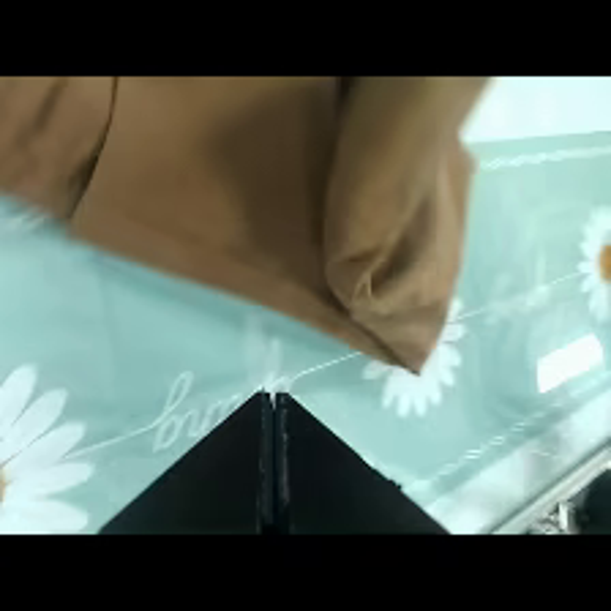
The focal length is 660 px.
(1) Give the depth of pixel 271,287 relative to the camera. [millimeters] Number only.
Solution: 382
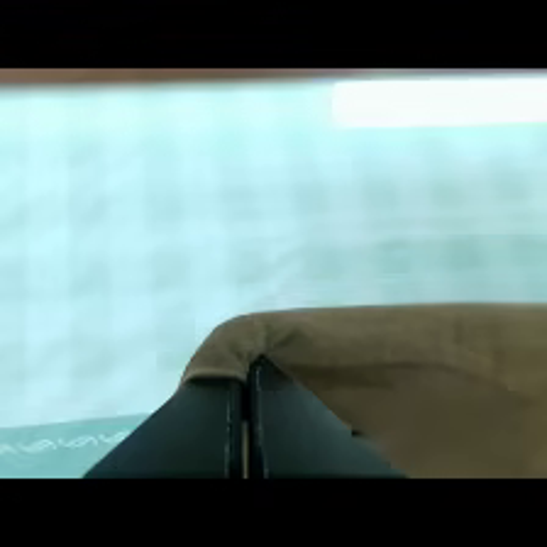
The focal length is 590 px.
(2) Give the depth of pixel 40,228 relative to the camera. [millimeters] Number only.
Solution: 567
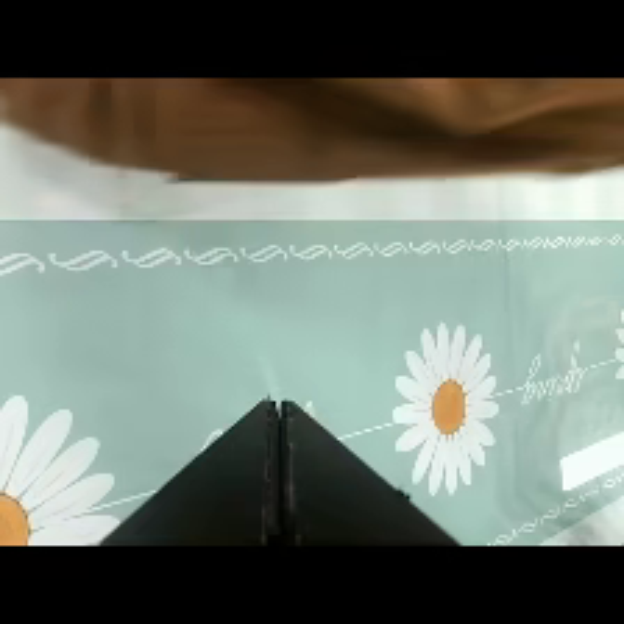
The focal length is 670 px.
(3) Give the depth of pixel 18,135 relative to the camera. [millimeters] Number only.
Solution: 288
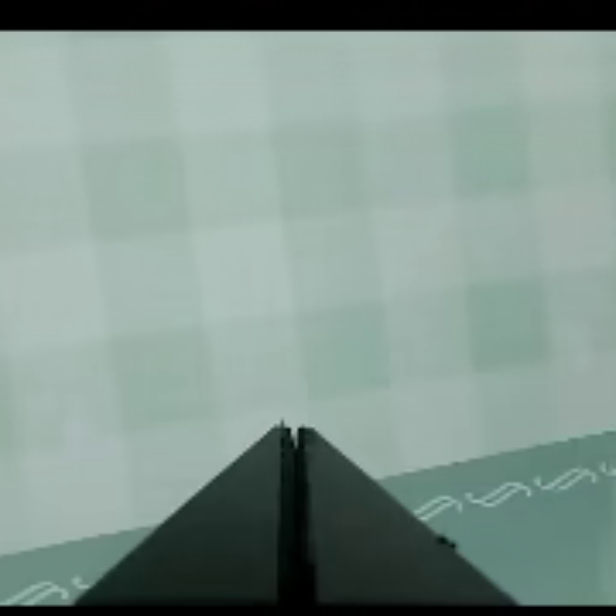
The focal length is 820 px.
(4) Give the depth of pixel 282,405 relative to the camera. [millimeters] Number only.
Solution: 347
